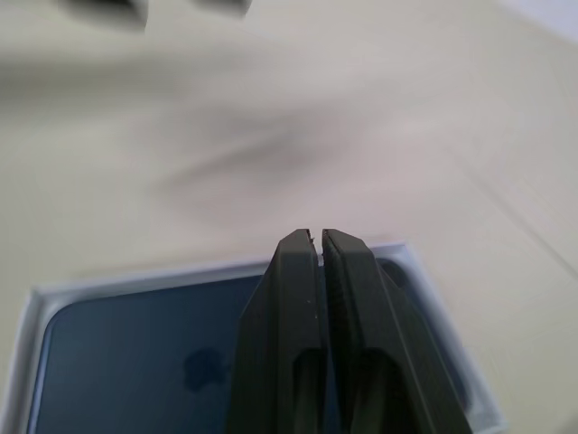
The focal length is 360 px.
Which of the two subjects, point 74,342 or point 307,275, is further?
point 74,342

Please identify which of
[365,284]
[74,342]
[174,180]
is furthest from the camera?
[174,180]

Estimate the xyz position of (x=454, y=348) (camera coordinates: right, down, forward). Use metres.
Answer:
(0.080, 0.062, 0.166)

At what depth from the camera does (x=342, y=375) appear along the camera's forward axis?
0.063 meters

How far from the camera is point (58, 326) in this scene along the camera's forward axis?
149 mm

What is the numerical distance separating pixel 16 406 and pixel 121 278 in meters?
0.061

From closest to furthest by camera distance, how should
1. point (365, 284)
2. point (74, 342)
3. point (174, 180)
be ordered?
1. point (365, 284)
2. point (74, 342)
3. point (174, 180)

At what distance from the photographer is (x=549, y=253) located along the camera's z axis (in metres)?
0.222

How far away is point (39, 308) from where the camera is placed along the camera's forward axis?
0.158 metres

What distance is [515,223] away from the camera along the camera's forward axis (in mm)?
236

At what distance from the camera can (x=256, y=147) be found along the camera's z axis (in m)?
0.253

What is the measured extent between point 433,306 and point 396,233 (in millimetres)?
50

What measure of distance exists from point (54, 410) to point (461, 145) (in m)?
0.308

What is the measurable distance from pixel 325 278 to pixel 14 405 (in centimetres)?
13.6

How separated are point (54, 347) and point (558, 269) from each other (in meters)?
0.270

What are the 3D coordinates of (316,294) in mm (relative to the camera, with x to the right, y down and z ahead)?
(6, 15, 68)

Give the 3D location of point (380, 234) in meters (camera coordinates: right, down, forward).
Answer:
(0.057, 0.011, 0.211)

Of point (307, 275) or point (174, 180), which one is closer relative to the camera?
point (307, 275)

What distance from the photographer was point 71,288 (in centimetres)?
16.6

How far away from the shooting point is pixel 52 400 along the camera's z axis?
132 millimetres

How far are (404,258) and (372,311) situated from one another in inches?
5.82

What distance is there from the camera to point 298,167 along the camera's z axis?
0.805 feet
